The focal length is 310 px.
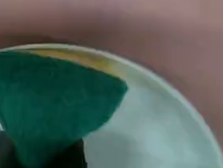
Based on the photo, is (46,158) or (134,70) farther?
(134,70)

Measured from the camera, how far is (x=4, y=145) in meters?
0.12

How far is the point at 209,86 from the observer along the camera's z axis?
176 millimetres

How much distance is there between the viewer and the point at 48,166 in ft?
0.39

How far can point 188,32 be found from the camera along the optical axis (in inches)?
6.56

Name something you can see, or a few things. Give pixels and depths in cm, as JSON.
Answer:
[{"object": "round mint plate", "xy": [164, 134], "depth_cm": 17.3}]

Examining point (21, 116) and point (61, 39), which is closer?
point (21, 116)

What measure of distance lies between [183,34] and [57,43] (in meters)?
0.07

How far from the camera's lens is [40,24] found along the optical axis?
157 millimetres

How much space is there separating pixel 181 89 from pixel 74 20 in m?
0.07

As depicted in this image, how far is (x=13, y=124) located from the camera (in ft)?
0.41

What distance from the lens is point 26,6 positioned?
6.04 inches

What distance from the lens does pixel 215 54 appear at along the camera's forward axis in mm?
171

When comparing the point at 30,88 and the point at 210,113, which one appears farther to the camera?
the point at 210,113

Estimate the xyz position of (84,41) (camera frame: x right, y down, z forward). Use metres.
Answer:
(-0.014, -0.022, 0.162)

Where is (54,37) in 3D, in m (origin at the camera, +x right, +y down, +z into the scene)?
(-0.030, -0.024, 0.159)

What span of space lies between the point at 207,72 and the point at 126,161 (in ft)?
0.21

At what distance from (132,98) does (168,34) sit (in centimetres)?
3.8
